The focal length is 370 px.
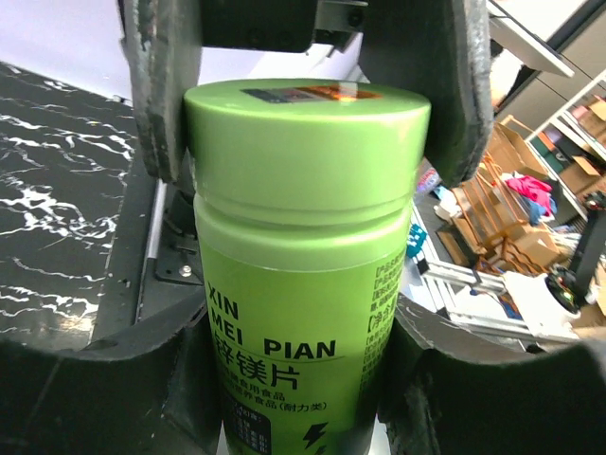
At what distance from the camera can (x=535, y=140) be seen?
3780mm

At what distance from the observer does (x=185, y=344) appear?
0.278 feet

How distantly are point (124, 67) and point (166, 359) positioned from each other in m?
0.707

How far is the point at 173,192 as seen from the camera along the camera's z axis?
534mm

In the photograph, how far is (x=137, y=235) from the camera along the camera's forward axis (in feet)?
1.596

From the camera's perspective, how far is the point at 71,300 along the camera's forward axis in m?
0.385

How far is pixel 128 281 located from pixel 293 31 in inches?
15.97

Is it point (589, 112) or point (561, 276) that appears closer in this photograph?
point (561, 276)

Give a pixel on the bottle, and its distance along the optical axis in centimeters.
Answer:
[285, 275], 7.4 centimeters

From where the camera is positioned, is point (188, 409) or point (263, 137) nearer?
point (263, 137)

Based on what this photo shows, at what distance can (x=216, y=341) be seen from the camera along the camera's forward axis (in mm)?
93

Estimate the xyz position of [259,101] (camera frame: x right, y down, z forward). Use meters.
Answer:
(-0.008, -0.024, 0.070)

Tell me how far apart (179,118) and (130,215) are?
0.474 m

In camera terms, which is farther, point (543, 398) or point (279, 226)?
point (279, 226)

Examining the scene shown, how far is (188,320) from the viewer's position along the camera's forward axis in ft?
0.302

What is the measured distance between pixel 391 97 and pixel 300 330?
54 millimetres

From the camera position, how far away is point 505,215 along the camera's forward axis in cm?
233.7

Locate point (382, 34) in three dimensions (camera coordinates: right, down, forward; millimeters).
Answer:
(22, -55, 103)
